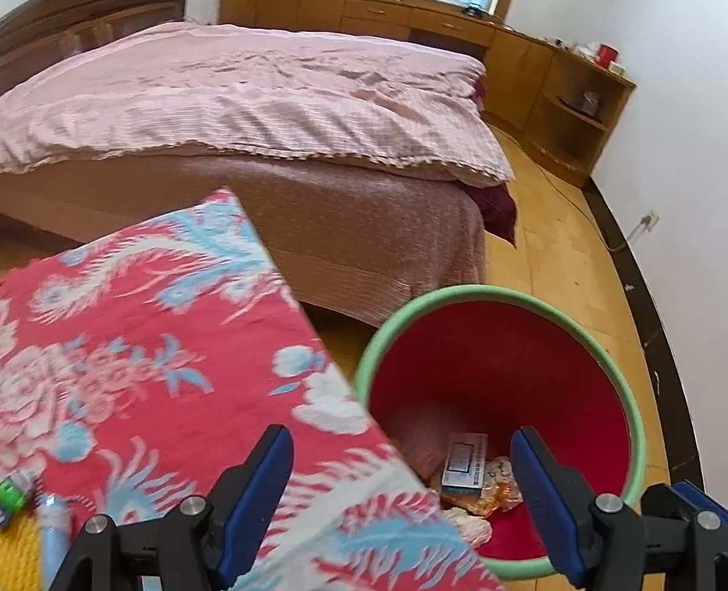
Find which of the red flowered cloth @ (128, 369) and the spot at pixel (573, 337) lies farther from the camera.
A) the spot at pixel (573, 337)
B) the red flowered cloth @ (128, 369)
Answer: A
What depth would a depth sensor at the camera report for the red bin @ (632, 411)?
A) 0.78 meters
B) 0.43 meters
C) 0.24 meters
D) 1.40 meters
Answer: C
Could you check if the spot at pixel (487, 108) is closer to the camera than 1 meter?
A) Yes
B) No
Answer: B
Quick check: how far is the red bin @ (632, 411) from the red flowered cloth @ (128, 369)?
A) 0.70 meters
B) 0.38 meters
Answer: B
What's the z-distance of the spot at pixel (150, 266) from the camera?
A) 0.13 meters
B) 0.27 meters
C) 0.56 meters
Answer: B
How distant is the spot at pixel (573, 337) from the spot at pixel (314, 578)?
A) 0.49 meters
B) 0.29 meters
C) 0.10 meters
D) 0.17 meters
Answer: B
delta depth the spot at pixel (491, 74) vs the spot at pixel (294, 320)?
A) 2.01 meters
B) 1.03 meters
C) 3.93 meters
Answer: A
